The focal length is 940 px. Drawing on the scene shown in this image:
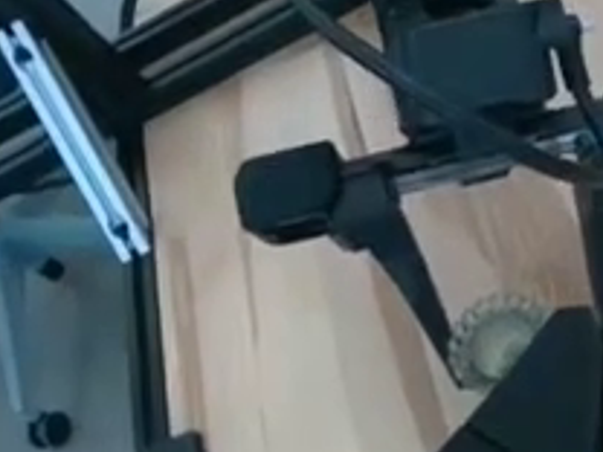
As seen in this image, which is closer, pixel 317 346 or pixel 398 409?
pixel 398 409

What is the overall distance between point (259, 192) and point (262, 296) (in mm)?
220

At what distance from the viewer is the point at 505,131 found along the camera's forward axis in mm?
302

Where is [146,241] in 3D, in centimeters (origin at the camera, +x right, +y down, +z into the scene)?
(-8.9, 0.9, 60.0)

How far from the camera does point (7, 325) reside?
5.987 ft

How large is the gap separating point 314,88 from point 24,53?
0.560 feet

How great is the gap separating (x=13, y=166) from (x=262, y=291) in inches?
9.76

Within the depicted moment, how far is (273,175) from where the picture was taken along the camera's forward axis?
1.042 feet

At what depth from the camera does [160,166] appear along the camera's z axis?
0.64 meters

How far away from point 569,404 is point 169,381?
0.47 metres

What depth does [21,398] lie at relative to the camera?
1780 mm

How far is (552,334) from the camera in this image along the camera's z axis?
3.63 inches

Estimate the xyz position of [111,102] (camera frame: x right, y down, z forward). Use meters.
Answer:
(-0.118, -0.081, 0.647)

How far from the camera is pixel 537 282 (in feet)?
1.45

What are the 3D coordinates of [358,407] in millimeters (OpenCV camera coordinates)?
(29, 87, 462)

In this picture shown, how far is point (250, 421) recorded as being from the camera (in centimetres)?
49.1

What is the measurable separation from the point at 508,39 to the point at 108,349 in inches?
63.65

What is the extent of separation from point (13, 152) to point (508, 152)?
0.48 meters

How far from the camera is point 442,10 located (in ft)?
1.05
